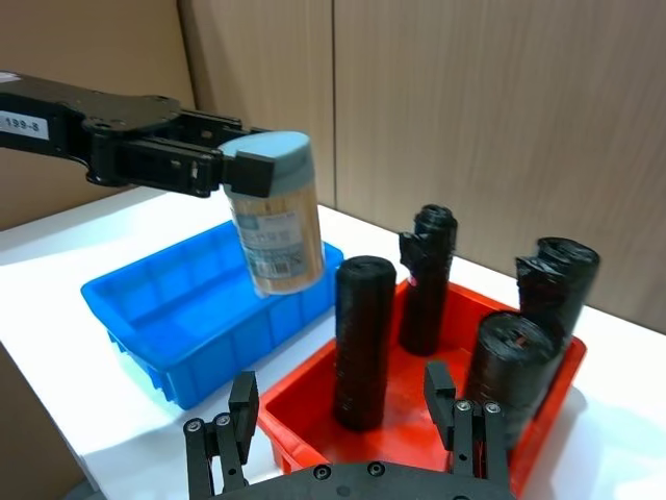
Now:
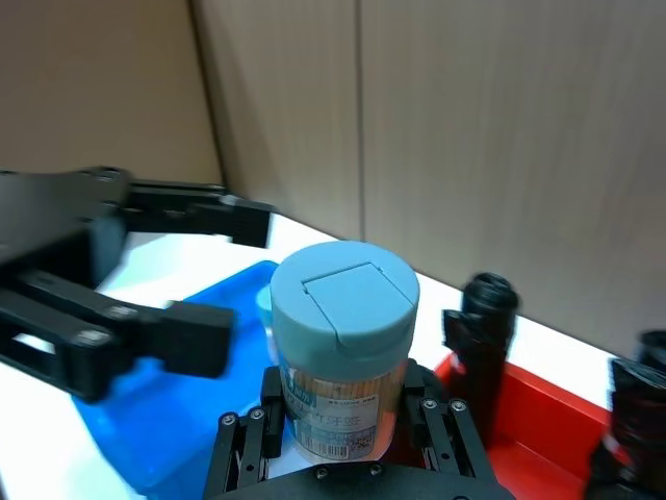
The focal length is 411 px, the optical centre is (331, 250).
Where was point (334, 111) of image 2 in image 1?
[310, 83]
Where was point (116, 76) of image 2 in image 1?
[102, 43]
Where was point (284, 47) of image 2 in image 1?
[265, 22]
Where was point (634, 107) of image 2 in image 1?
[551, 82]
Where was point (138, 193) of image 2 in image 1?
[187, 115]
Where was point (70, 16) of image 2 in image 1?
out of view
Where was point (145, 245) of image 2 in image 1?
[131, 205]
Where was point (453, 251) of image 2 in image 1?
[412, 207]
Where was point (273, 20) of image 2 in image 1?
out of view
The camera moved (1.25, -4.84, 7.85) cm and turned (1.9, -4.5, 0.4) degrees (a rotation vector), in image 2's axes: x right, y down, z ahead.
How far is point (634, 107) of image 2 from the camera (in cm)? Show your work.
In image 1: (551, 82)
Lens distortion: small
Corrected for the turn = (551, 82) rotated by (-1.9, 4.5, -0.4) degrees = (590, 89)
Disparity in x = 590 - 634 = -44 px
Pixels from centre = 590 - 331 = 259 px
Depth = (focal length × move right - pixels from centre × move ahead) / disparity = (411 × 1.25 - 259 × 7.85) / (-44) = (513.75 - 2033.15) / (-44) = -1519.4 / (-44) = 34.5 cm
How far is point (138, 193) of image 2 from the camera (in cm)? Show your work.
In image 1: (187, 115)
Lens distortion: small
Corrected for the turn = (187, 115) rotated by (-1.9, 4.5, -0.4) degrees = (223, 134)
Disparity in x = 223 - 138 = 85 px
Pixels from centre = 223 - 331 = -108 px
Depth = (focal length × move right - pixels from centre × move ahead) / disparity = (411 × 1.25 - (-108) × 7.85) / 85 = (513.75 - (-847.8)) / 85 = 1361.55 / 85 = 16.0 cm
